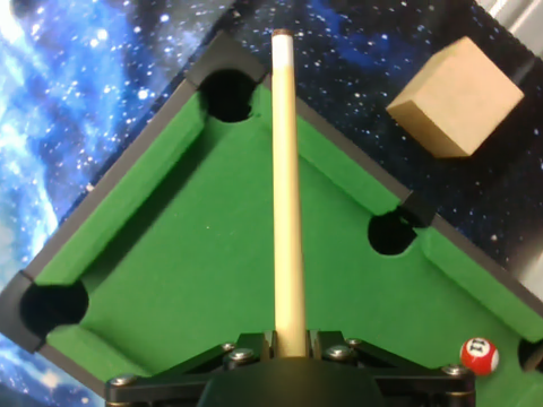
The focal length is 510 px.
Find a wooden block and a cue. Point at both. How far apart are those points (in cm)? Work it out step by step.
Wooden block: pixel (458, 97), depth ≈ 35.5 cm
Cue: pixel (290, 314), depth ≈ 16.8 cm
Gap in the image plane ≈ 15.7 cm
Depth gap = 35.5 - 16.8 = 18.7 cm
Total distance = sqrt(gap in the image plane^2 + depth gap^2) = sqrt(15.7^2 + 18.7^2) = 24.4 cm
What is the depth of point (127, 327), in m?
0.34
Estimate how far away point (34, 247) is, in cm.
38.0
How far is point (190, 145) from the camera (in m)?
0.33
